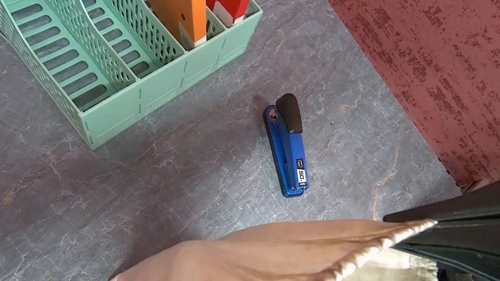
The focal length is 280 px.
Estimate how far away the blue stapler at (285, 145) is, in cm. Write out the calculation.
Real size ~ 5.5 cm
Opposite edges: (271, 149), (302, 142)
Size in pixels = sqrt((302 - 271)**2 + (149 - 142)**2) = 32 px
Distance = focal length * real size / size in pixels = 280 * 5.5 / 32 = 48.1 cm
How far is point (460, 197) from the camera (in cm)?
13.0
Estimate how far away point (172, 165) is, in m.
0.421
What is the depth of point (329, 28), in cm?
61.6
